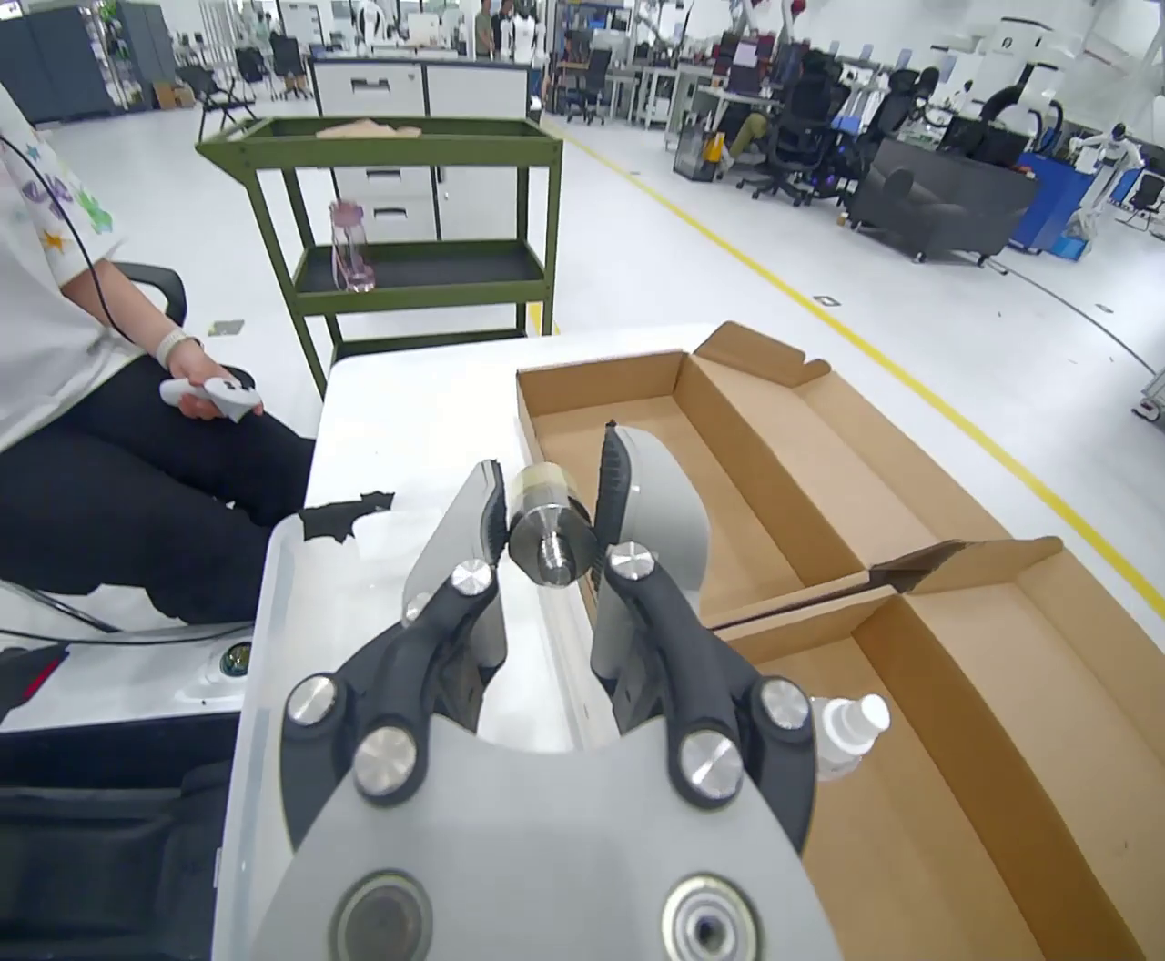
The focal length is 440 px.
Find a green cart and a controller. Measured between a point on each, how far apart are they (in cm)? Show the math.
Green cart: at (419, 295), depth ~ 108.7 cm
Controller: at (215, 395), depth ~ 59.0 cm
Offset in the image plane ~ 34.5 cm
Depth offset = 108.7 - 59.0 = 49.7 cm
Total distance = sqrt(offset in the image plane**2 + depth offset**2) = sqrt(34.5**2 + 49.7**2) = 60.5 cm
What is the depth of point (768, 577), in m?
0.389
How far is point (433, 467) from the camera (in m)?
0.476
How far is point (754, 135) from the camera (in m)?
3.506
